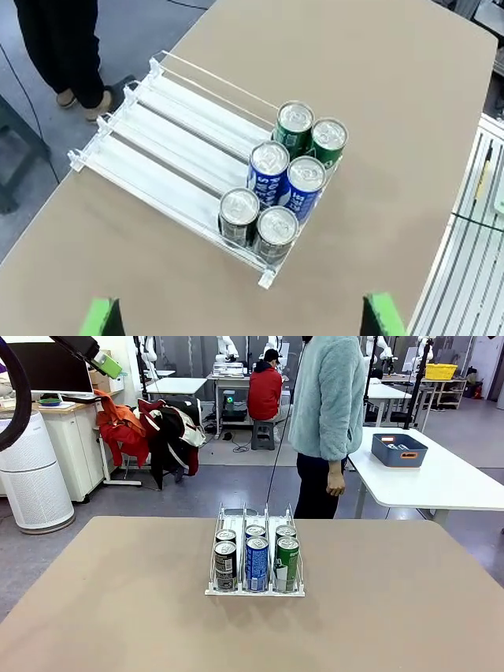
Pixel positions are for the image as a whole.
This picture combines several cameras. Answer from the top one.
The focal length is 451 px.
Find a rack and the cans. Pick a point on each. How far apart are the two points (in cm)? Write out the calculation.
Rack: pixel (170, 131), depth ≈ 75.7 cm
Cans: pixel (288, 179), depth ≈ 57.5 cm
Gap in the image plane ≈ 19.9 cm
Depth gap = 75.7 - 57.5 = 18.2 cm
Distance = √(gap in the image plane² + depth gap²) = √(19.9² + 18.2²) = 27.0 cm
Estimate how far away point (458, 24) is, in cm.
93.8
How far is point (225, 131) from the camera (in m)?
0.761
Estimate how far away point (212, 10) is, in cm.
89.6
